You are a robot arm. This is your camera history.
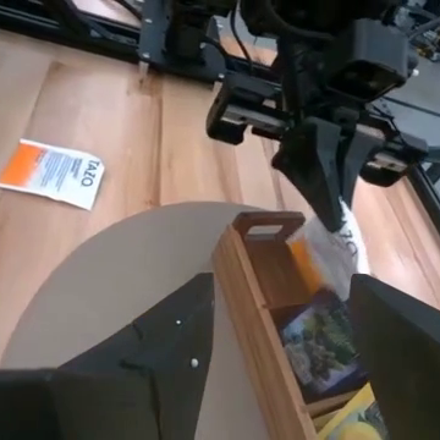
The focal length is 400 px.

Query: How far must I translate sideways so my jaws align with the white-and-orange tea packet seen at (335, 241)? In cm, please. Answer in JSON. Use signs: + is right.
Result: {"right_cm": 4.9}
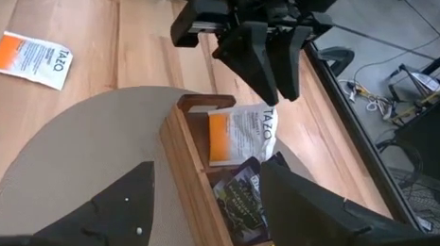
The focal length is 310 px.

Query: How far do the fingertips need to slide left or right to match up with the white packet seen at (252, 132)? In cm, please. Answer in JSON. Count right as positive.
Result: {"right_cm": 6.0}
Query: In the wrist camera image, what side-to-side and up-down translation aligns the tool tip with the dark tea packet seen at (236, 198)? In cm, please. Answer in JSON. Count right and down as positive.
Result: {"right_cm": 3.8, "down_cm": 10.4}
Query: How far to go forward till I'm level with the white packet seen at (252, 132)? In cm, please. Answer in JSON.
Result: {"answer_cm": 19.1}
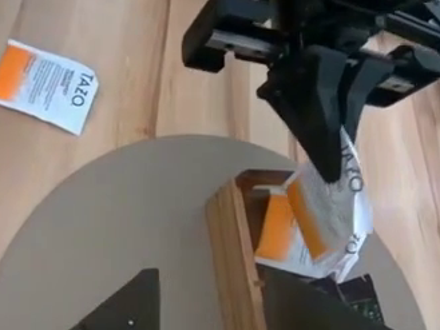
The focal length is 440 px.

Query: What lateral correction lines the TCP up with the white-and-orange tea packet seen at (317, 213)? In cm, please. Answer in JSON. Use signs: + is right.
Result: {"right_cm": 8.1}
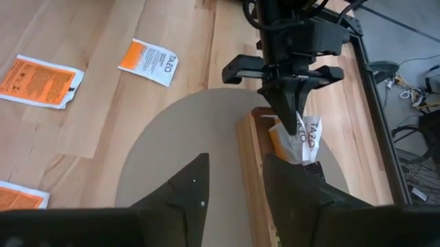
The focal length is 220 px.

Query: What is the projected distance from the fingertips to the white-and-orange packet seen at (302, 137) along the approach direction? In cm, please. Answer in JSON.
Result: {"answer_cm": 17.9}
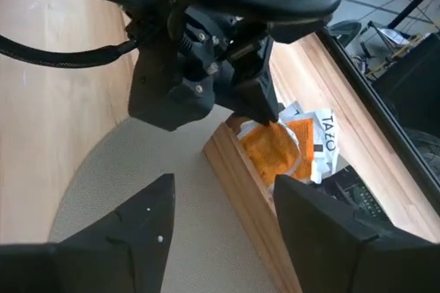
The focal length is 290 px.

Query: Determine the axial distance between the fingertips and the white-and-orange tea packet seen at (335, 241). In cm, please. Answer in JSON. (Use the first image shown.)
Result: {"answer_cm": 16.4}
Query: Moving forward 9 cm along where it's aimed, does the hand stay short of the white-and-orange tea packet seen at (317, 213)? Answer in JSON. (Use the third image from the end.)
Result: {"answer": true}
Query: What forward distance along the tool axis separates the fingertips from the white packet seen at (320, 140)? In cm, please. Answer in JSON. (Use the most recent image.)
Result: {"answer_cm": 14.9}
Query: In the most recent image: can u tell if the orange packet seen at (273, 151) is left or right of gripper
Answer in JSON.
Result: {"answer": "right"}
